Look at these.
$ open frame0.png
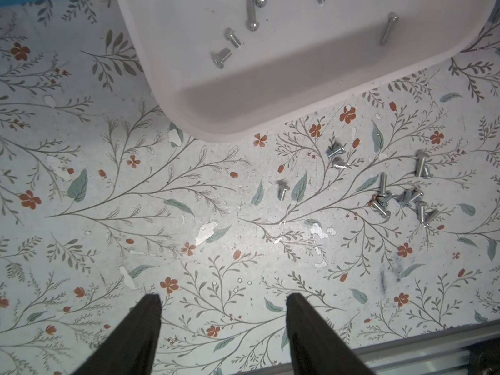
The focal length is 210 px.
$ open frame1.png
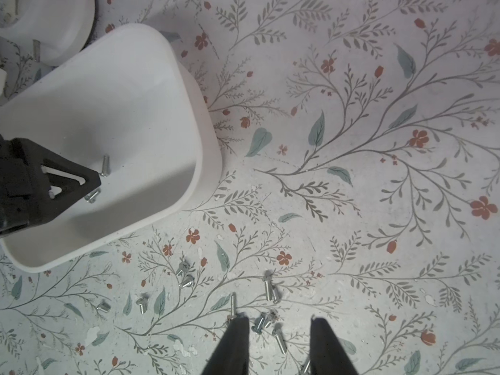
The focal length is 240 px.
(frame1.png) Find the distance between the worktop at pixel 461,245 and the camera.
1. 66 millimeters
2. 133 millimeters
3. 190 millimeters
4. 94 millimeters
3
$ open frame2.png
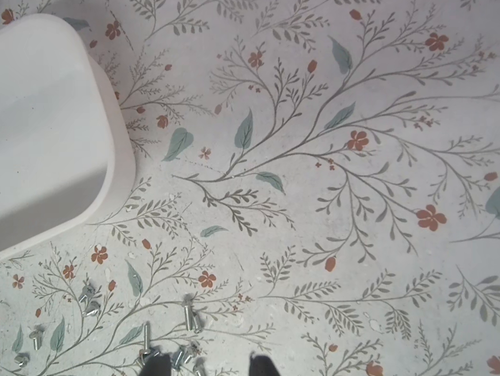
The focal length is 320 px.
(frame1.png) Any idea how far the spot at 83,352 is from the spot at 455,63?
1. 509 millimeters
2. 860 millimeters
1
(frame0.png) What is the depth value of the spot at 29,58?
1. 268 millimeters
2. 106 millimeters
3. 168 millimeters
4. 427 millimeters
3
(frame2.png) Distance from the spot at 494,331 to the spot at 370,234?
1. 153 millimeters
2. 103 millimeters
2
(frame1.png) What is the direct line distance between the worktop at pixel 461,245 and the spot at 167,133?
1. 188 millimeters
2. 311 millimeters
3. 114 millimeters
2
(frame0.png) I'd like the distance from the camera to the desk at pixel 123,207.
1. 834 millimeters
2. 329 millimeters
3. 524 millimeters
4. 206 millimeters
4
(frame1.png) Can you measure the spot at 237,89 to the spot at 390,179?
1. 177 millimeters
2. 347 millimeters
1
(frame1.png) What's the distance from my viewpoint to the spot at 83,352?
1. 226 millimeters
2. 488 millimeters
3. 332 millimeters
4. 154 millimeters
3
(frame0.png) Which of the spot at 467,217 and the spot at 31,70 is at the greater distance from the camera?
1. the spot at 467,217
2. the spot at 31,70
1
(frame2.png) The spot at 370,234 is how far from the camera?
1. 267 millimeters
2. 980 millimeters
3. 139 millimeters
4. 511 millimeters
1
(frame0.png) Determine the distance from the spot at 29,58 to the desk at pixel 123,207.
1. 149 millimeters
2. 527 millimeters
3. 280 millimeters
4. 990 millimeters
1
